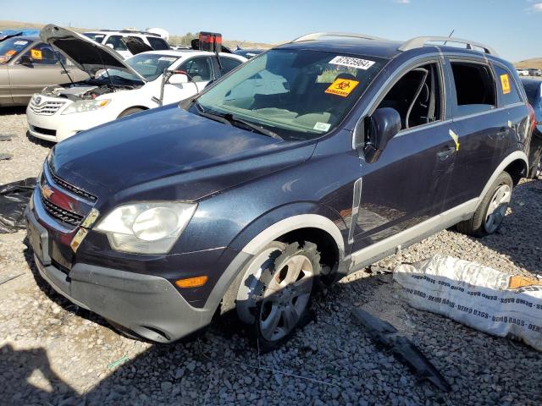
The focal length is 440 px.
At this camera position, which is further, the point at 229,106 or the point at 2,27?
the point at 2,27

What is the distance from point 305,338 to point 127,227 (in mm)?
1423

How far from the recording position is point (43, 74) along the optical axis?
29.9ft

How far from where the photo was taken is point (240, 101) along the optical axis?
346cm

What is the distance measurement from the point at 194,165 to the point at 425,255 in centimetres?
281

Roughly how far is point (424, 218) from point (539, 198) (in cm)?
411

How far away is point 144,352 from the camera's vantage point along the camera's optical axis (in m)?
2.61

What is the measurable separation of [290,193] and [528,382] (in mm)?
1905

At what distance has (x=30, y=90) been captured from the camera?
354 inches

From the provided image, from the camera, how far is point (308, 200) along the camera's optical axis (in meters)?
2.52

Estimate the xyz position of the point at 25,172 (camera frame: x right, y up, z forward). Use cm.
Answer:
(-311, 38, 554)

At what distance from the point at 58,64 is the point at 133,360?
8.79m

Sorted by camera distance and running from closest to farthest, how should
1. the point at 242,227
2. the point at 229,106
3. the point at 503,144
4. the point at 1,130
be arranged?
1. the point at 242,227
2. the point at 229,106
3. the point at 503,144
4. the point at 1,130

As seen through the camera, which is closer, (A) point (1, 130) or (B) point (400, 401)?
(B) point (400, 401)

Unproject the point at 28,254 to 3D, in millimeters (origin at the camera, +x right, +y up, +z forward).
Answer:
(-1970, -416, 3549)

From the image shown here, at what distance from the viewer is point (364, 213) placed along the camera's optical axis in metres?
2.93

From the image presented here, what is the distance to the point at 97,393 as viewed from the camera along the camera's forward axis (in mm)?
2309

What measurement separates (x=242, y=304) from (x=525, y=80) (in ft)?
25.2

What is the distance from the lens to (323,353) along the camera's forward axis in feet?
9.15

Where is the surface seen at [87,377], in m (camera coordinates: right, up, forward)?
(-1.01, -0.96, 2.40)

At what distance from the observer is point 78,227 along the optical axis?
89.2 inches

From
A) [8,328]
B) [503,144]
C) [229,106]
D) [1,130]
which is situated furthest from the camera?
[1,130]
